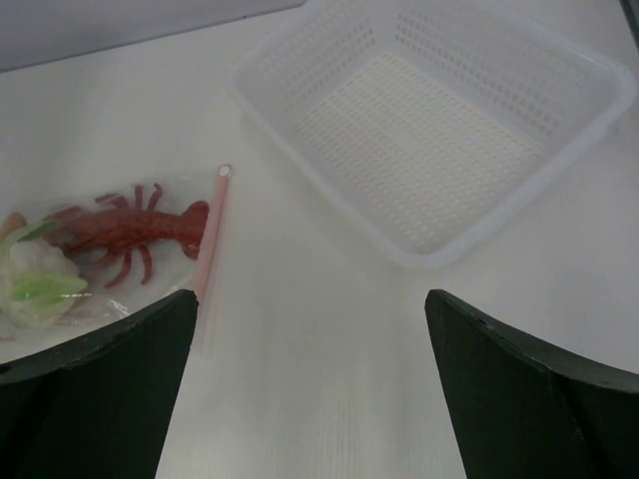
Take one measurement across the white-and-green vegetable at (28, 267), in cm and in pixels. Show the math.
True span ≈ 12.1 cm
Endpoints: (10, 233), (56, 320)
Span in the image = √((56 - 10)² + (320 - 233)²) = 98 px
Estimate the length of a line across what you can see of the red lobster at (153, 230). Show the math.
True span ≈ 19.2 cm
Endpoints: (73, 255), (207, 214)
Span in the image = √((207 - 73)² + (255 - 214)²) = 140 px
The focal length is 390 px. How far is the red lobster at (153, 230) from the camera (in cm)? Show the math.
Depth = focal length × true span / span in the image = 390 × 19.2 / 140 = 53.5 cm
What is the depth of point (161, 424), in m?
0.117
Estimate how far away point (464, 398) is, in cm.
11.2
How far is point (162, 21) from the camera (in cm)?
69.7
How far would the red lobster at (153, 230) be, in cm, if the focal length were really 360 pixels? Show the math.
Depth = focal length × true span / span in the image = 360 × 19.2 / 140 = 49.4 cm
